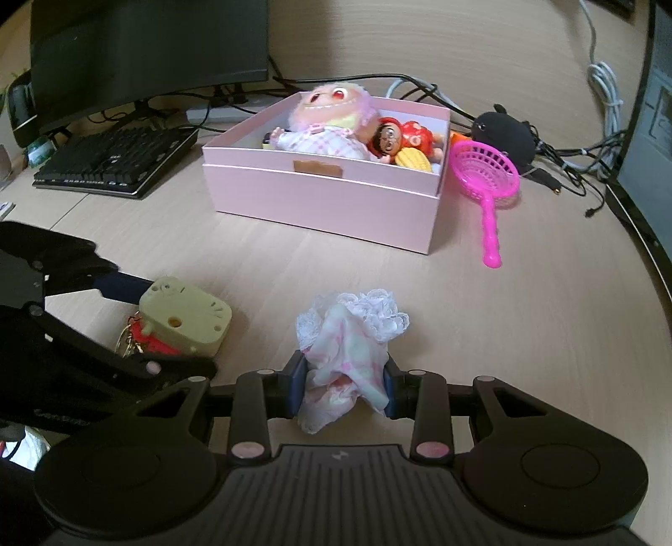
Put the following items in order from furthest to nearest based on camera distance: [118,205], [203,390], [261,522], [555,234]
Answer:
1. [118,205]
2. [555,234]
3. [203,390]
4. [261,522]

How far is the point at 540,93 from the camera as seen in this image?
0.331m

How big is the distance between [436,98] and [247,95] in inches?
12.76

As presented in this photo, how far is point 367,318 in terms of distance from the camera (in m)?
0.130

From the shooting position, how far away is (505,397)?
0.074 meters

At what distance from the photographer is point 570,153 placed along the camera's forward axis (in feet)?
1.121

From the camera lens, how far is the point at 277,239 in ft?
0.817

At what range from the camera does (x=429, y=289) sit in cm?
21.2

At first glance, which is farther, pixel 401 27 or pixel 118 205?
pixel 401 27

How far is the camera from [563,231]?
265mm

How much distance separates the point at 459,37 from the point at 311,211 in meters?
0.366

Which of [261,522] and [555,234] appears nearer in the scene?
[261,522]

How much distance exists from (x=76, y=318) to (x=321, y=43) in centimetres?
49.7

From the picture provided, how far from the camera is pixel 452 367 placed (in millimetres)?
172

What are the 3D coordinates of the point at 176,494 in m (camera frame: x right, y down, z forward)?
(-0.028, 0.035, 0.038)

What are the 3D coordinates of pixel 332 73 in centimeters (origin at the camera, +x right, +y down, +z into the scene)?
(-1.4, -34.5, 42.5)
